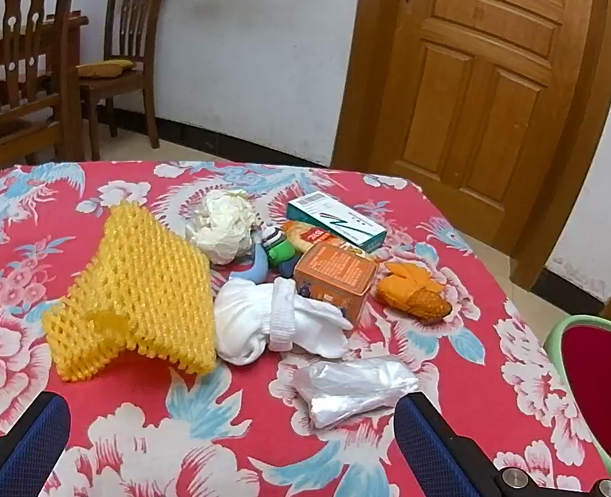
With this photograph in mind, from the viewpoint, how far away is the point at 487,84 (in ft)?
4.424

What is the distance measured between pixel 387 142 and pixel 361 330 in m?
1.529

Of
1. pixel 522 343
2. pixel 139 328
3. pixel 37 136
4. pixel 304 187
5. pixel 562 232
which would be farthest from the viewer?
pixel 562 232

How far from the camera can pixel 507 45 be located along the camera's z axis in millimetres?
1232

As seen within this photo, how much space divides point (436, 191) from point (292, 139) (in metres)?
0.673

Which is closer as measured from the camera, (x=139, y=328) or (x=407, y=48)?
(x=139, y=328)

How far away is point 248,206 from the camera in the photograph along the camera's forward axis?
31.6cm

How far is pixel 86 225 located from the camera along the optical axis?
324 mm

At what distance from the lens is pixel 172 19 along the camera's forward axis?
158.0cm

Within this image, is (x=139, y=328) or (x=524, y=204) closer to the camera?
(x=139, y=328)

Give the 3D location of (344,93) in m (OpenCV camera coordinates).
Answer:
(0.169, -0.605, 1.436)

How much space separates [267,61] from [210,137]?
1.644ft

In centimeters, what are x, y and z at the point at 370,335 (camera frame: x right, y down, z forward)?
(4.9, 6.3, 27.9)

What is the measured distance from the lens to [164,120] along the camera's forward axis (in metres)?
1.898

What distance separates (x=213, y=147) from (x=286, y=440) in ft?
5.940

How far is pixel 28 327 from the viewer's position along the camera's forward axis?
0.215 meters

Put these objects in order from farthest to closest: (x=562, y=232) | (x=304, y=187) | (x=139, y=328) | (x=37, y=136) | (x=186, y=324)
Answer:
(x=562, y=232) → (x=37, y=136) → (x=304, y=187) → (x=186, y=324) → (x=139, y=328)

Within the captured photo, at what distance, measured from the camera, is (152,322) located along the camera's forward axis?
168mm

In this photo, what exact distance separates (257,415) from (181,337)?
66 mm

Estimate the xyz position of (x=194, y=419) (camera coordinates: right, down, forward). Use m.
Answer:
(-0.060, 0.095, 0.195)

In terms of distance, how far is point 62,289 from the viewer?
251 millimetres

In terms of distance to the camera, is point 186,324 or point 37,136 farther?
point 37,136

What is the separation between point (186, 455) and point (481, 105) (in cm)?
161.9
